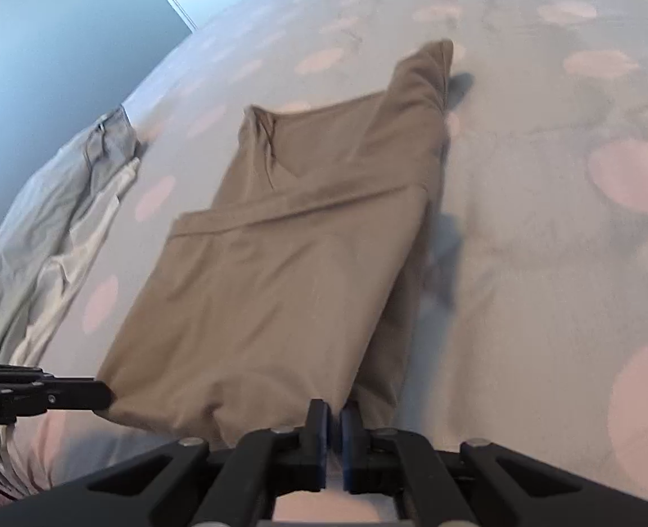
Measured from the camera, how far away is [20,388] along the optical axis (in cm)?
19.1

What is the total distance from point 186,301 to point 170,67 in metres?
1.168

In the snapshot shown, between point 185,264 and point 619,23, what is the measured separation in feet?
1.522

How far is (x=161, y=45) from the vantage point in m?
2.259

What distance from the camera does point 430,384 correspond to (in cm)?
19.2

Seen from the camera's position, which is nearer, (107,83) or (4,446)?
(4,446)

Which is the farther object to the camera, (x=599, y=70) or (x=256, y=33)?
(x=256, y=33)

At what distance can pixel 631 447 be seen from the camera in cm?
12.8

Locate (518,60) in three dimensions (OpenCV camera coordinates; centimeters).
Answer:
(17.4, -19.1, 32.7)

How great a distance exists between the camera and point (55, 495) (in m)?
0.055

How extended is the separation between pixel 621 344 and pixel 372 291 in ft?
0.391

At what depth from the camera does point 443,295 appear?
0.721 ft

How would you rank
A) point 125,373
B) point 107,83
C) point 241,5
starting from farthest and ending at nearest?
point 107,83 > point 241,5 > point 125,373

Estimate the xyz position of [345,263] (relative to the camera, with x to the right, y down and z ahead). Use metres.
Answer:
(0.010, 0.000, 0.196)

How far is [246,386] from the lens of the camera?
16.9 cm

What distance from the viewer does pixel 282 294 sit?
0.665 feet

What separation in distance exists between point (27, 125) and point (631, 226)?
2144mm

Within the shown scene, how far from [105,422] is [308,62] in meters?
0.494

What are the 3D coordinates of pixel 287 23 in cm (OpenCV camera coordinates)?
(-7.7, -49.4, 76.5)

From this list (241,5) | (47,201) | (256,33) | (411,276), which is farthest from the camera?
(241,5)

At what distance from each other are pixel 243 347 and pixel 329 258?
0.059 m

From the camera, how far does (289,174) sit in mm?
356

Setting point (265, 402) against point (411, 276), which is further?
point (411, 276)
